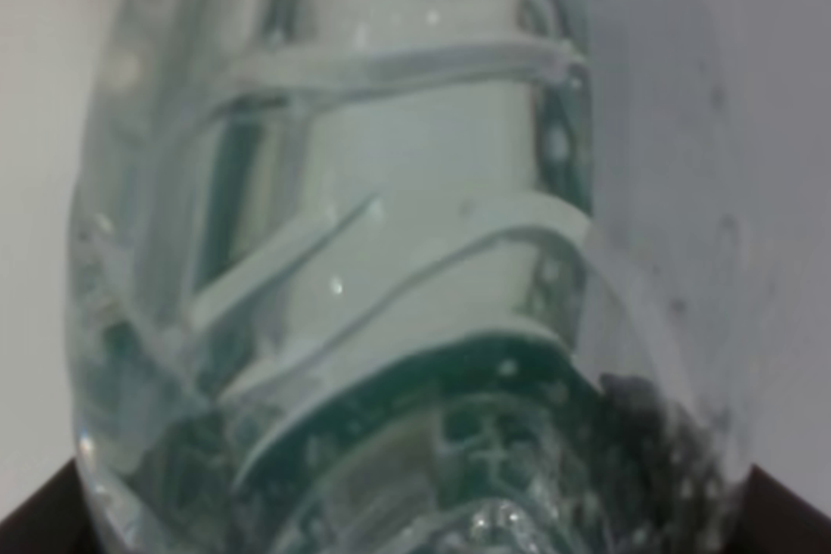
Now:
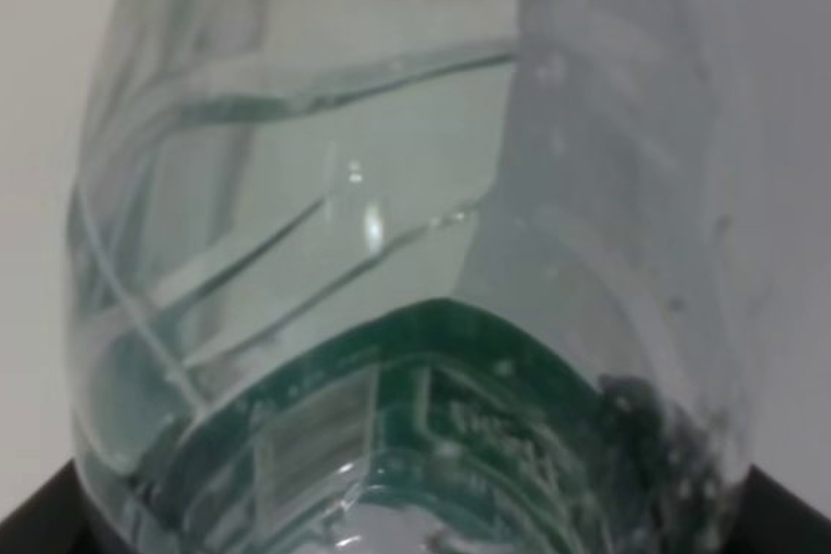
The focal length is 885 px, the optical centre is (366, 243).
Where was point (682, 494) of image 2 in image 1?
on the gripper
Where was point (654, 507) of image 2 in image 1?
on the gripper
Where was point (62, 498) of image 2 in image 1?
on the gripper
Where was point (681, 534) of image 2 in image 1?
on the gripper
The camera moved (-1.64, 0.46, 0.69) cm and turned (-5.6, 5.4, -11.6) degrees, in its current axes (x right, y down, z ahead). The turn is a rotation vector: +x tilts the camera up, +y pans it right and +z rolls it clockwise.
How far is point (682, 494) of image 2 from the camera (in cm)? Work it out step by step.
In image 1: it moves with the camera, so can't triangulate
Depth by eye ≈ 9.1 cm
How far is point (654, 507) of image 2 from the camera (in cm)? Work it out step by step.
In image 1: it moves with the camera, so can't triangulate
Depth by eye ≈ 9.7 cm
